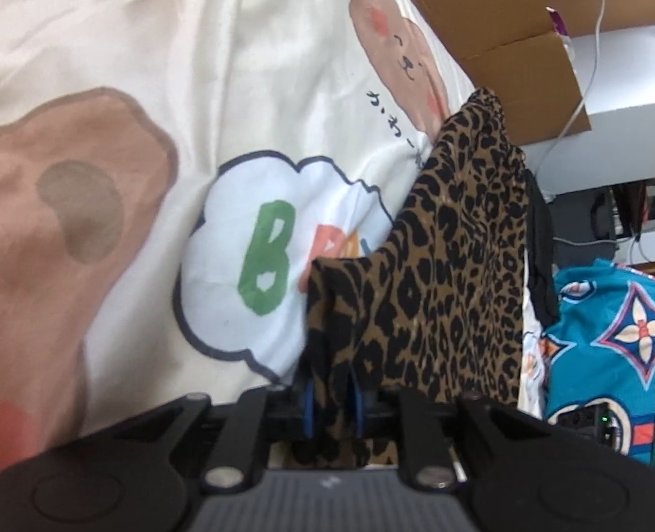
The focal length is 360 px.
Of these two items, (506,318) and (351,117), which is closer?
(351,117)

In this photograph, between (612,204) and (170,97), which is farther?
(612,204)

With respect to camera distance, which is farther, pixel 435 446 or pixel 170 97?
pixel 170 97

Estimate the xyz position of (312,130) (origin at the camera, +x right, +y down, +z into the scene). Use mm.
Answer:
(-8, -74, 188)

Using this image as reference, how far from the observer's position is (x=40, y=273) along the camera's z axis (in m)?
0.069

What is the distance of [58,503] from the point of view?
0.130ft

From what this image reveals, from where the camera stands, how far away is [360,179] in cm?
21.5

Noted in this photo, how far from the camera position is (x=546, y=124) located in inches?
23.63

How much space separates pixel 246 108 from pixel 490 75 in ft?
2.017

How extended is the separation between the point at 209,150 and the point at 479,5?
609 millimetres

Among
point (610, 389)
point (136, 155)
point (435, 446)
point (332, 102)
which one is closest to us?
point (435, 446)

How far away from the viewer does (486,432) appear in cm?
6.7

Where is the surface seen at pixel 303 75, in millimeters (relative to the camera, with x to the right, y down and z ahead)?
(-14, -110, 187)

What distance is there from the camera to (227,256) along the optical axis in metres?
0.133

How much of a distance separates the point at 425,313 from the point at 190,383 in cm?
16.1

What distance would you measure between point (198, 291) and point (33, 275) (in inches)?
2.42

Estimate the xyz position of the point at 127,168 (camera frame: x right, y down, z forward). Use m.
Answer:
(-0.059, -0.030, 0.093)

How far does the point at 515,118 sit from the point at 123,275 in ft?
2.486

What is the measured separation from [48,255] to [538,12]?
2.330ft

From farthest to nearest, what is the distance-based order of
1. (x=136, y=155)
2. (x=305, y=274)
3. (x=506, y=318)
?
(x=506, y=318)
(x=305, y=274)
(x=136, y=155)

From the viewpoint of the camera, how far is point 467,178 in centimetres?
32.5

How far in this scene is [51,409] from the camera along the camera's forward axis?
64 millimetres

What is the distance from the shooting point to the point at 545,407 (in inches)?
26.11
